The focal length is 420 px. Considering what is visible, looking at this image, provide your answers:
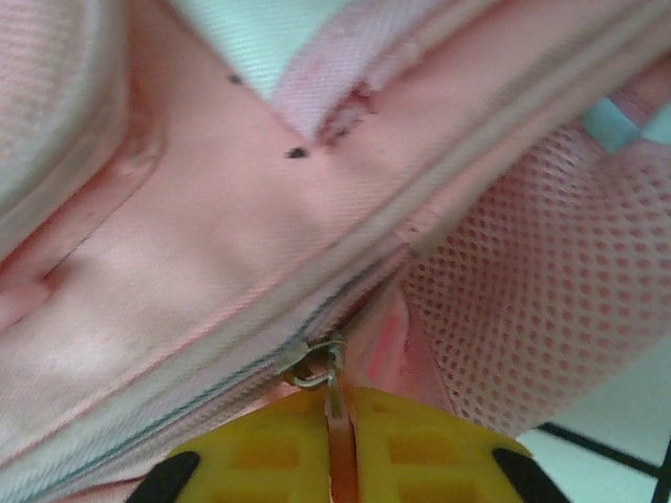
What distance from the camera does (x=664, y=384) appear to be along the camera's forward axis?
122 millimetres

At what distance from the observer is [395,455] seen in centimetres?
6.3

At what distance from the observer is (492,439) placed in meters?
0.07

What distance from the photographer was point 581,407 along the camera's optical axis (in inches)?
4.93

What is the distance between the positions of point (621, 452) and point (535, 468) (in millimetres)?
89

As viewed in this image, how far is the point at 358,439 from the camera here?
2.69 inches

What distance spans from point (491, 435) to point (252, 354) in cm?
5.4

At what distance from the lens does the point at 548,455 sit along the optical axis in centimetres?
12.5

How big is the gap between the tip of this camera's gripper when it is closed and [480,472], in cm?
4.0

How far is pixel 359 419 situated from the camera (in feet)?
0.24

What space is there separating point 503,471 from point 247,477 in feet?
0.12

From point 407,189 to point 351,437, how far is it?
54mm

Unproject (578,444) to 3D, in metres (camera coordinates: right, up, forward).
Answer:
(0.074, -0.057, 0.124)

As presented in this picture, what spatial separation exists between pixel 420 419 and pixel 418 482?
0.02 metres

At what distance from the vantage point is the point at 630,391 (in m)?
0.12

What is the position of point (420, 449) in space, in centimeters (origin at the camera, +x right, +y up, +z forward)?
(1.4, -3.2, 6.8)

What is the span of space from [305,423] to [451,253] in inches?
2.87

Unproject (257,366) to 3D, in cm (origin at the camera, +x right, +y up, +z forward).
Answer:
(-1.8, -2.6, 9.6)

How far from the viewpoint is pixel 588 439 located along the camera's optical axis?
0.12 m
